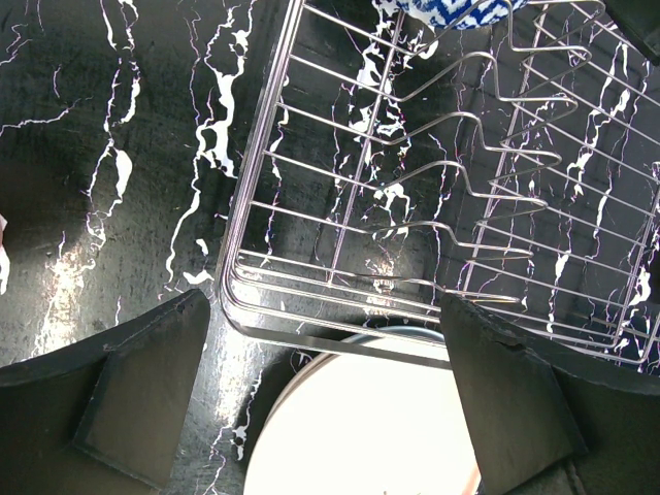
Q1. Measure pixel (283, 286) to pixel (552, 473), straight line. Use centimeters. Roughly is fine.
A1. 22 cm

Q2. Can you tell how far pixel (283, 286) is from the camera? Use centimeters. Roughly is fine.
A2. 28 cm

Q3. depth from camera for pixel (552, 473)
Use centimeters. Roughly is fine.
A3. 8 cm

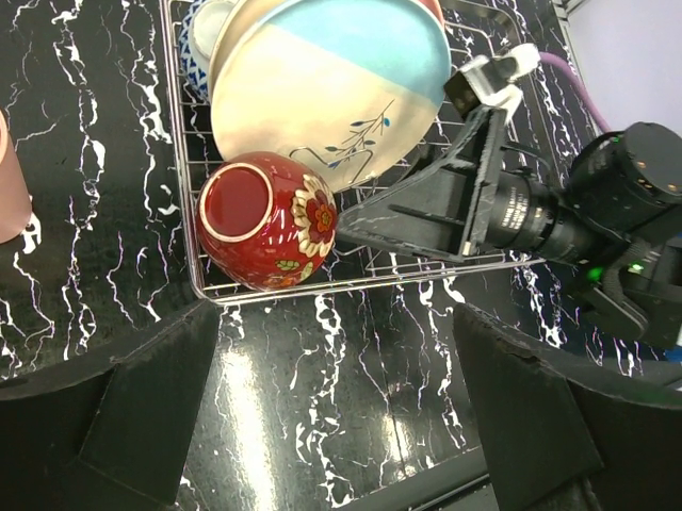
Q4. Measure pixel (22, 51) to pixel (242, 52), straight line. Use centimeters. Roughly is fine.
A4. 23 cm

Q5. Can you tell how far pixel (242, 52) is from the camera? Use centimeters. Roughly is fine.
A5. 29 cm

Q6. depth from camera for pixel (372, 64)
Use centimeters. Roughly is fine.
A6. 33 cm

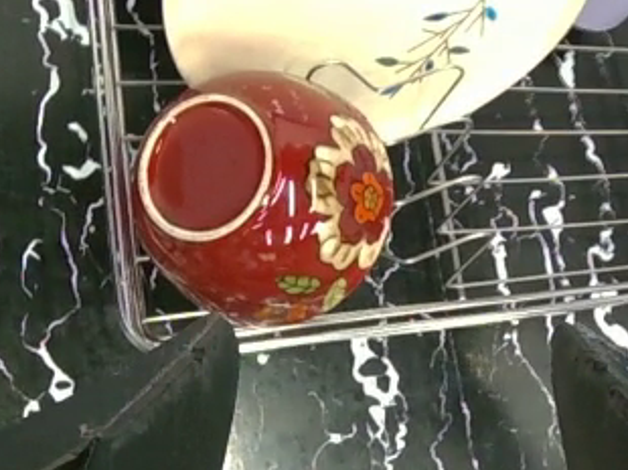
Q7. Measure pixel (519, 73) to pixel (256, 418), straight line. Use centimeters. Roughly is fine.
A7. 23 cm

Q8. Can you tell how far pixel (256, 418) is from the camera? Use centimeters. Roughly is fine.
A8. 41 cm

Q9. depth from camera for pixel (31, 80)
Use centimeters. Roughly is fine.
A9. 42 cm

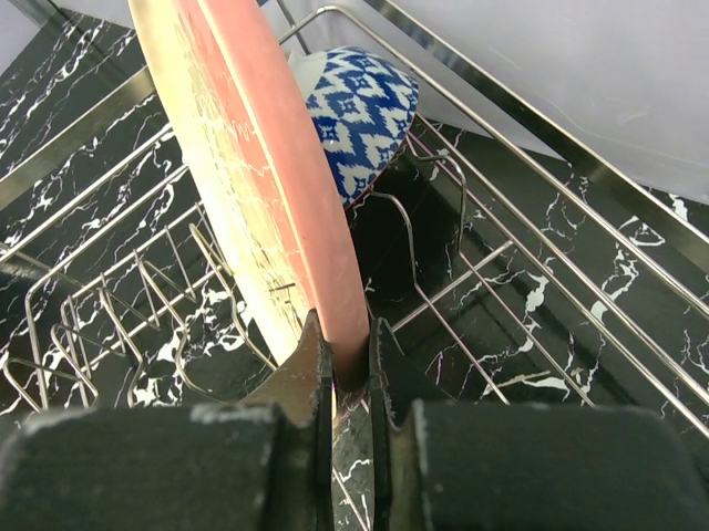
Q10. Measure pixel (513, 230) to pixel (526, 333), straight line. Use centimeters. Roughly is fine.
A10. 6 cm

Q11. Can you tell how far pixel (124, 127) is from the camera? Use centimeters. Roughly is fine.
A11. 43 cm

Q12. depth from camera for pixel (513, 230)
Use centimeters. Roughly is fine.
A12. 26 cm

